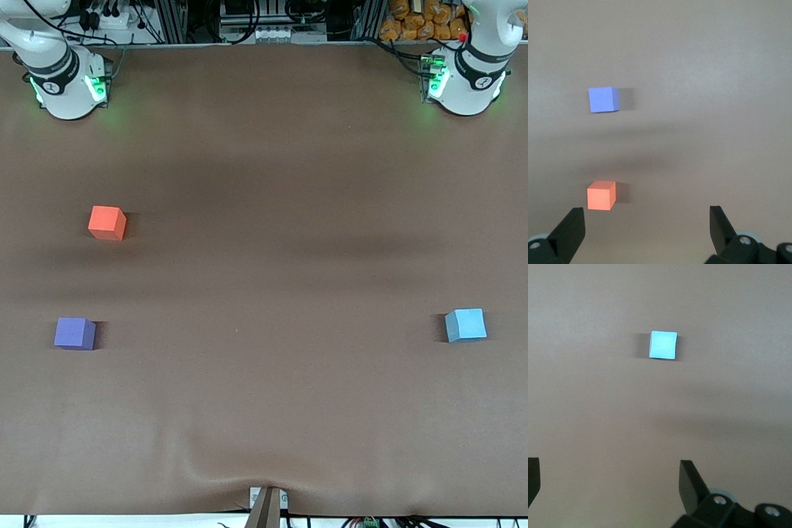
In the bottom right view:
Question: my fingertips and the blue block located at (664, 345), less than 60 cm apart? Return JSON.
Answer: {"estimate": true}

